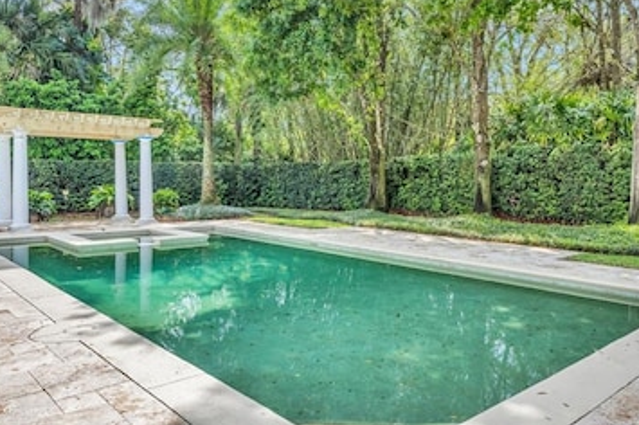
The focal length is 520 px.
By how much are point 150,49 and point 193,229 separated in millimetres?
6740

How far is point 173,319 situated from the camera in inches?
234

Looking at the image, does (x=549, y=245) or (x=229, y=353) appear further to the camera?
(x=549, y=245)

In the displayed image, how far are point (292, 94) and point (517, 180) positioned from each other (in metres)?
5.98

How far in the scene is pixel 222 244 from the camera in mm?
11590

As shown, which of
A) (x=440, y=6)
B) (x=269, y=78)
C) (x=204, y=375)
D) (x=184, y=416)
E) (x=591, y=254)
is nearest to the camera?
(x=184, y=416)

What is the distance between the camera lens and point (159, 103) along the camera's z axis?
21.3 meters

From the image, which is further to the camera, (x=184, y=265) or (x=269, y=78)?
(x=269, y=78)

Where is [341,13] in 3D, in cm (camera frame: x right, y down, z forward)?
(51, -445, 1132)

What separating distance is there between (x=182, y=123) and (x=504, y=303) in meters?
20.0

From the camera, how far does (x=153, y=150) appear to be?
65.8 ft

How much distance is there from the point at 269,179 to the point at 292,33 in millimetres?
8774

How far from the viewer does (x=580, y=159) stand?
10929 millimetres

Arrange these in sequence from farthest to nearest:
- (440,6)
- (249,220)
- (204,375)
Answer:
(249,220) → (440,6) → (204,375)

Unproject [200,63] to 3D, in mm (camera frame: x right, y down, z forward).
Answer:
(-3610, -4643, 16238)

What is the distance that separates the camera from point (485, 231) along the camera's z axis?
34.9 feet

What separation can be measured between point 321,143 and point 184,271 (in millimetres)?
10801

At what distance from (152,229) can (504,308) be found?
374 inches

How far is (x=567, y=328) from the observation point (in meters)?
5.11

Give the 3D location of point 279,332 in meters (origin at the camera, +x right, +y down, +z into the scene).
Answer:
(-0.37, 1.20, 5.46)

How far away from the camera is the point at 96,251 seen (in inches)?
411

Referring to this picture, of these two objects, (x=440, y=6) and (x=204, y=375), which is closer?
(x=204, y=375)

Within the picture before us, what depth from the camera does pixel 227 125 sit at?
22.5 metres
